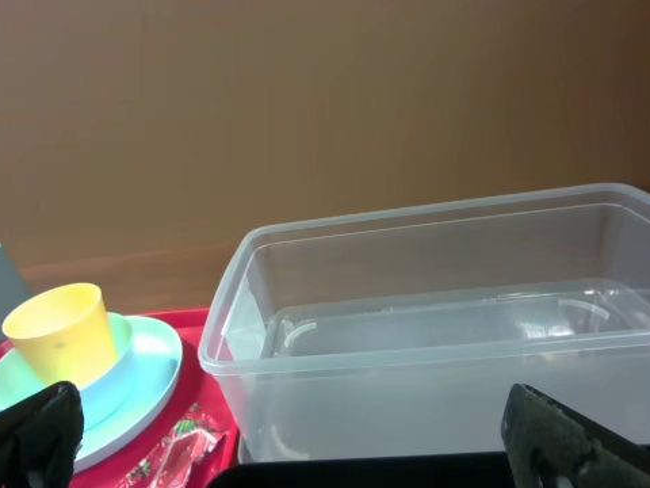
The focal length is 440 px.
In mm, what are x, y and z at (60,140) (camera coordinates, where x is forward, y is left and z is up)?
(588, 373, 146)

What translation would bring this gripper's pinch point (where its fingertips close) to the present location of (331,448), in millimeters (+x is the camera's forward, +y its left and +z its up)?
(190, -11, -97)

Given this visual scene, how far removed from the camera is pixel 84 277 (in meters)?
0.600

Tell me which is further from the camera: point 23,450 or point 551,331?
point 551,331

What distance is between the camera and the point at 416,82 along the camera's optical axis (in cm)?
54.7

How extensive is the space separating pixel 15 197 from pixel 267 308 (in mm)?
492

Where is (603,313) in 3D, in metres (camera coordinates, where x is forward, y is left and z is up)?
(0.384, -0.232, -0.058)

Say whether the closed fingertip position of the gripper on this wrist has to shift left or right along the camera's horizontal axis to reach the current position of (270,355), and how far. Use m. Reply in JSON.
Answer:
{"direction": "left", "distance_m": 0.041}

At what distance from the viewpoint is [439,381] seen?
240 mm

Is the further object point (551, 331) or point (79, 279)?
point (79, 279)

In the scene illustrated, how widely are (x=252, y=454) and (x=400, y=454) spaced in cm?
9.7

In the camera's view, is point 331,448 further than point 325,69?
No

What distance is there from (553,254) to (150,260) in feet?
1.635

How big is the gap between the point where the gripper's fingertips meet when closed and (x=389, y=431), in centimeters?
20.0

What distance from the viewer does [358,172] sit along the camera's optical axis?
0.601m

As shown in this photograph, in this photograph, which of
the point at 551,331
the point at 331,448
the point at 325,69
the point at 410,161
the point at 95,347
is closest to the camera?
the point at 331,448

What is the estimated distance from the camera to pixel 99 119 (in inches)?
22.62

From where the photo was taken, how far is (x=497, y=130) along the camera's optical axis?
0.572 meters

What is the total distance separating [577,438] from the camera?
0.244 feet

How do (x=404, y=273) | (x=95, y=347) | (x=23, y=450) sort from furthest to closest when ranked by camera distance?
(x=404, y=273), (x=95, y=347), (x=23, y=450)

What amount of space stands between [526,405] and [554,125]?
1.857 ft

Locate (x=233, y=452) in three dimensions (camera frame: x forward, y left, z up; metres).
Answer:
(0.295, 0.063, -0.141)

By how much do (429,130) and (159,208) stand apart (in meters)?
0.394

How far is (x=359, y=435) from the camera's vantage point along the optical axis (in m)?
0.277

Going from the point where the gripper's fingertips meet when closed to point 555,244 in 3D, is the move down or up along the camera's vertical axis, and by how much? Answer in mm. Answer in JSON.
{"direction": "up", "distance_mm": 34}

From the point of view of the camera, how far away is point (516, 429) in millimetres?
93

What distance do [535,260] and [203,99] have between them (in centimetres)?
42.9
